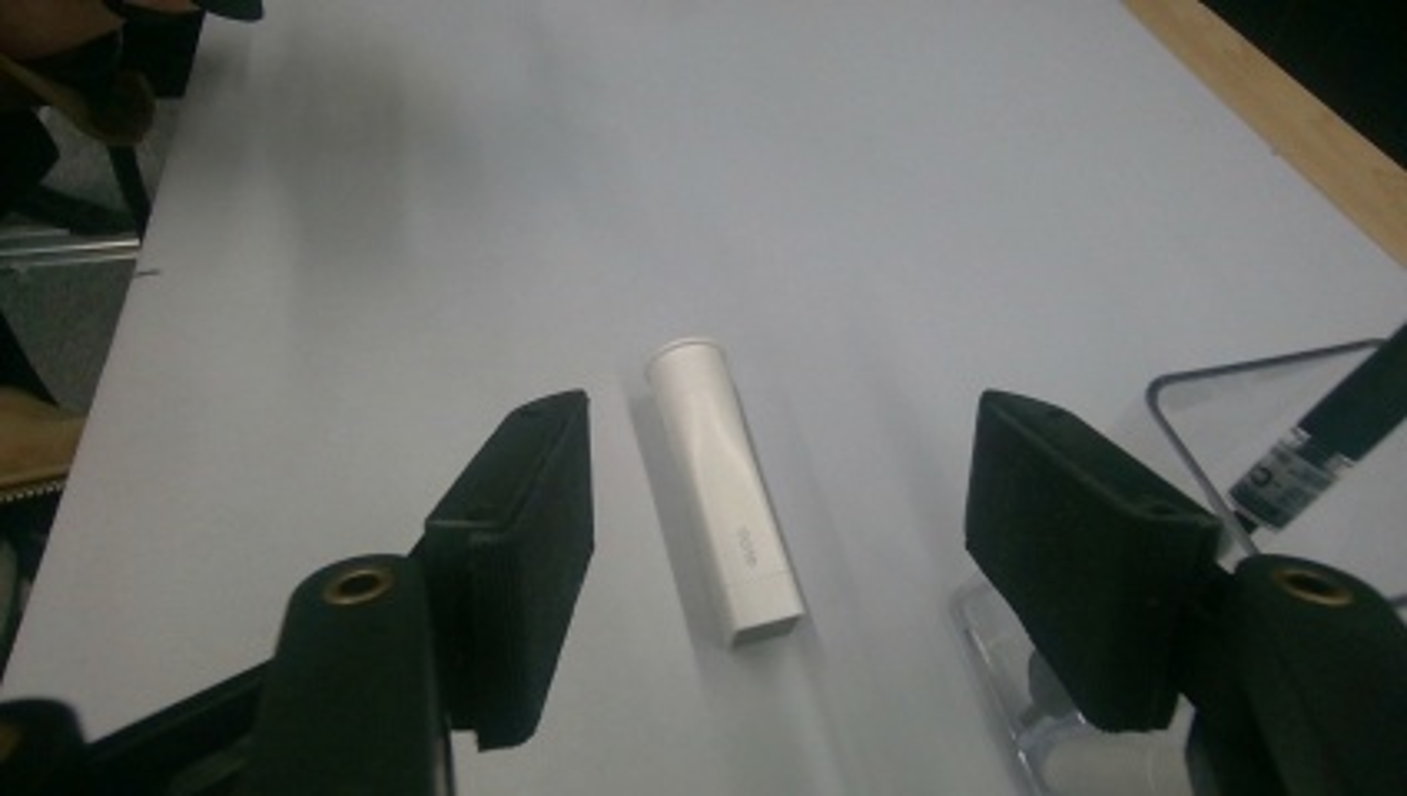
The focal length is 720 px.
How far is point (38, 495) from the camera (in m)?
0.24
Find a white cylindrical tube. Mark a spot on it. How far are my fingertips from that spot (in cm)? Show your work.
Where the fingertips would meet: at (760, 439), depth ≈ 11.2 cm
White cylindrical tube: at (758, 605), depth ≈ 18.1 cm
Forward = object depth - fingertip depth = 18.1 - 11.2 = 6.9 cm
Right of the fingertips ≈ 0.5 cm
Down from the fingertips ≈ 4.6 cm
Straight-line distance = √(forward² + right² + down²) = √(6.9² + 0.5² + 4.6²) = 8.3 cm
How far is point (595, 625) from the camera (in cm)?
19.5
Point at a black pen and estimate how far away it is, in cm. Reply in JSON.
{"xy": [1355, 416], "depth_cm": 13.3}
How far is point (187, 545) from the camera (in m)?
0.20
